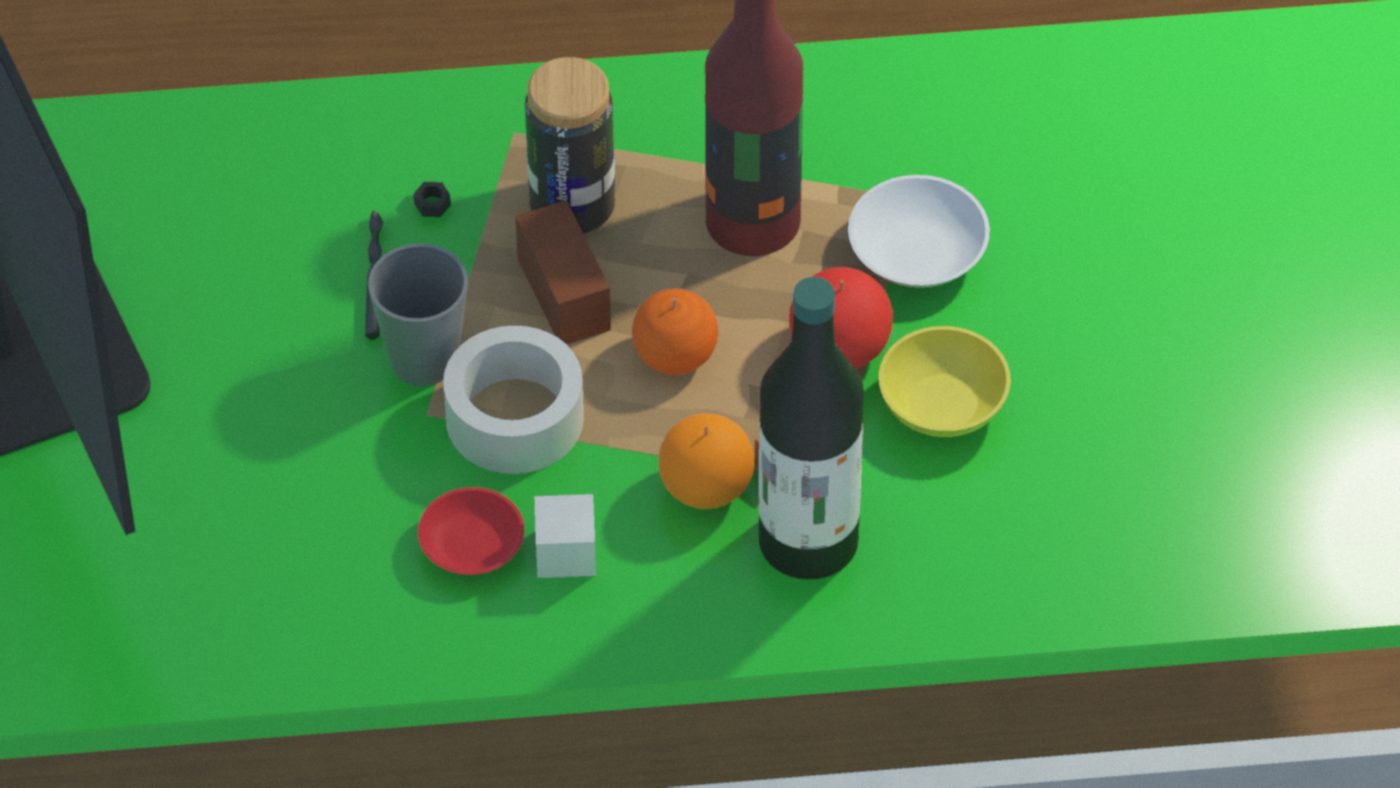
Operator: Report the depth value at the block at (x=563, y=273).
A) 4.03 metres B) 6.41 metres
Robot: A
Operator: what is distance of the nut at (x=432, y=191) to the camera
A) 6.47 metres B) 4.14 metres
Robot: B
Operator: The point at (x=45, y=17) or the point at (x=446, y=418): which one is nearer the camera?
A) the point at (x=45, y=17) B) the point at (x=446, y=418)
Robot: B
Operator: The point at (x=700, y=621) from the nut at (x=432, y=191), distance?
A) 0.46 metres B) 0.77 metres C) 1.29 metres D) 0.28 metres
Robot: A
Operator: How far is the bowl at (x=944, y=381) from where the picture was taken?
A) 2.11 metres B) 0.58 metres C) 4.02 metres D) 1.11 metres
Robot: C
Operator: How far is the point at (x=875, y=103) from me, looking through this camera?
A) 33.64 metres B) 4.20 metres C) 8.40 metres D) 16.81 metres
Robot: B
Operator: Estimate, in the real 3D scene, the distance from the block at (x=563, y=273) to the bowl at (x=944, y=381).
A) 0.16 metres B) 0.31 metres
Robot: B
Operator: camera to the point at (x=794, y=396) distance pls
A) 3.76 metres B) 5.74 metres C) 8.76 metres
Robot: A
